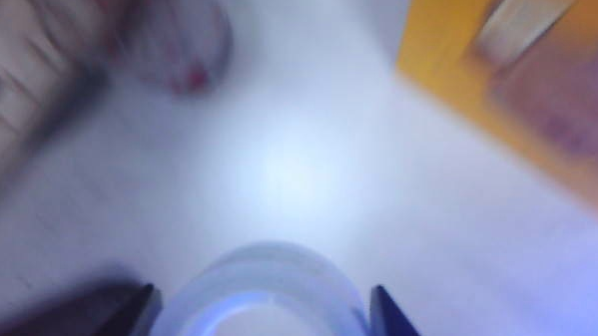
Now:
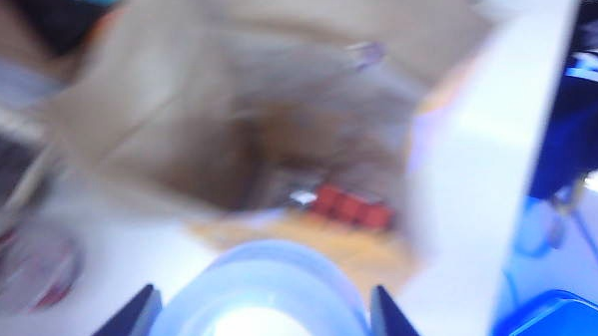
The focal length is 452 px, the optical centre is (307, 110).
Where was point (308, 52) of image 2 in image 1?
out of view
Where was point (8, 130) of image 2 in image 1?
out of view
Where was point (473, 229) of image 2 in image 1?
out of view
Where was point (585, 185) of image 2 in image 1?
out of view
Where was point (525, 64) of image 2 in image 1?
out of view
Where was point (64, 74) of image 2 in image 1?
out of view
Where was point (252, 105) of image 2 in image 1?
out of view
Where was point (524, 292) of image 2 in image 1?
out of view
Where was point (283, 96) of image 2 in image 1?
out of view
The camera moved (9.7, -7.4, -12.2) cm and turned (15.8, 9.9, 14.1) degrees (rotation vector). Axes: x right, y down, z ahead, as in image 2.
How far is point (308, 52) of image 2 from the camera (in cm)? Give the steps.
Same point in image 1: out of view, so can't triangulate
Depth ≈ 25.2 cm
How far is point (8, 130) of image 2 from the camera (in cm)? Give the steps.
Same point in image 1: out of view, so can't triangulate
Depth ≈ 41.9 cm
